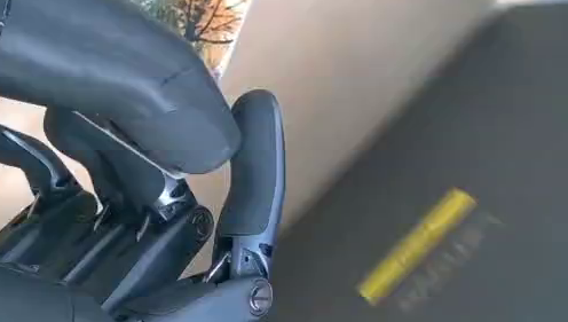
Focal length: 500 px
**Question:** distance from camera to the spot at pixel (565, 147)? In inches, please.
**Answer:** Roughly 10.0 inches.

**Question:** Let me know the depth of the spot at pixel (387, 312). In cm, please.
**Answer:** Roughly 24.9 centimeters.

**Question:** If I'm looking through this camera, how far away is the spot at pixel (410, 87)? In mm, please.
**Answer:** Roughly 372 millimeters.

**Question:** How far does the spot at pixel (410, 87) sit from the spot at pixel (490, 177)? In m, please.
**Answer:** Roughly 0.119 meters.

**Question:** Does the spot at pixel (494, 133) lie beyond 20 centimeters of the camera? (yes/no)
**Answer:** Yes.

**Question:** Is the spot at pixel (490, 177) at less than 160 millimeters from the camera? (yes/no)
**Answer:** No.

